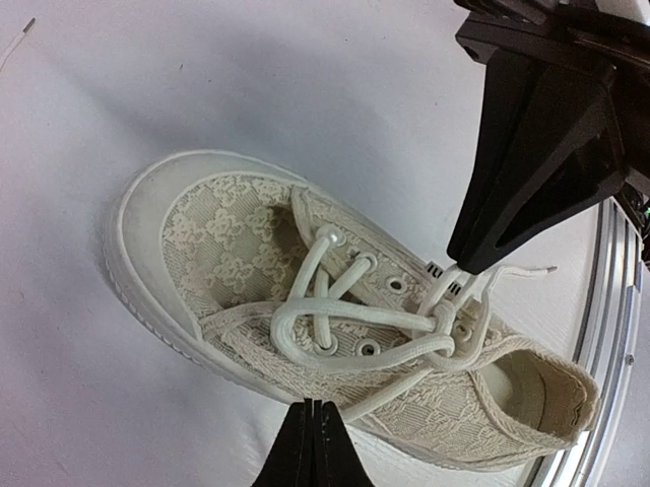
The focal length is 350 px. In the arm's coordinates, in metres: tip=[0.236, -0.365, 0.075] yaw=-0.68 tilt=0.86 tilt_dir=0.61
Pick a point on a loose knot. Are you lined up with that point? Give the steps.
Loose knot: pixel (444, 340)
Going straight down, the gripper lands at: (273, 392)
Offset right in the picture ~ 0.046 m
Offset up in the picture ~ 0.021 m
Picture right, in the arm's axes = (cos(yaw), sin(yaw)) = (cos(-0.68), sin(-0.68)) = (0.778, -0.629)
Picture up, in the arm's axes = (-sin(yaw), cos(yaw)) = (0.629, 0.778)
Move = offset right * picture right + offset up * picture up = 0.046 * (0.778, -0.629) + 0.021 * (0.629, 0.778) = (0.049, -0.013) m
Target = tip + move = (0.236, -0.365) + (0.049, -0.013) = (0.285, -0.378) m
Distance to move = sqrt(0.049**2 + (-0.013)**2) = 0.051 m
Lined up (within 0.02 m)? 0.051 >= 0.02, so no
